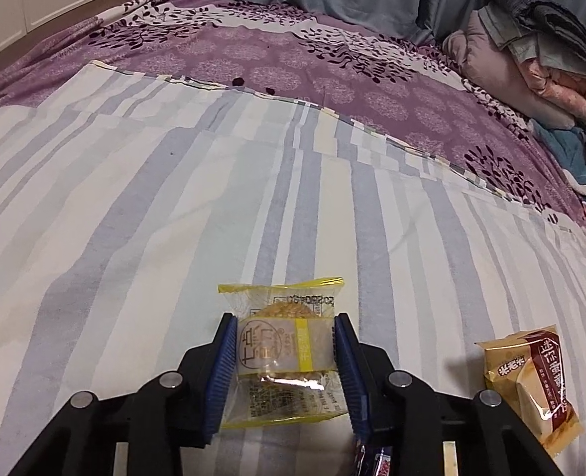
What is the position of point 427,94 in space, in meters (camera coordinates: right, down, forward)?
(0.346, -0.367, 0.668)

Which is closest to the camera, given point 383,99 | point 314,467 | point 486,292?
point 314,467

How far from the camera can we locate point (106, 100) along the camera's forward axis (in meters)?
0.363

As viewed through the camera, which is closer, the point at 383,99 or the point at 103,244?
the point at 103,244

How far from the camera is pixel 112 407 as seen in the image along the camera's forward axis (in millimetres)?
63

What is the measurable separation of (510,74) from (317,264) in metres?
1.144

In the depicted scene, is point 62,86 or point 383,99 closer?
point 62,86

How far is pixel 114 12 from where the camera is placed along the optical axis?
23.21 inches

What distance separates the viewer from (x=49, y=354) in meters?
0.119

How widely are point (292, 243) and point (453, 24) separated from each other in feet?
4.503

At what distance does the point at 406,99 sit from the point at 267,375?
66.7cm

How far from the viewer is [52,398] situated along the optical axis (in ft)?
0.347

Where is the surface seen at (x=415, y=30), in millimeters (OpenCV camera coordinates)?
(486, -816, 929)

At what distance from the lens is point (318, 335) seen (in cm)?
10.9

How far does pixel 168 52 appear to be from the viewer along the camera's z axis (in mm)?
511

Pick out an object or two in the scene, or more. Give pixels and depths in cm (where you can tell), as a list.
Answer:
- small clear pastry packet [282,343]
- chip bag [529,383]: 12.3 cm

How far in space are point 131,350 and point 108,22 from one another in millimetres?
889

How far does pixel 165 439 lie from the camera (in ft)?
0.166
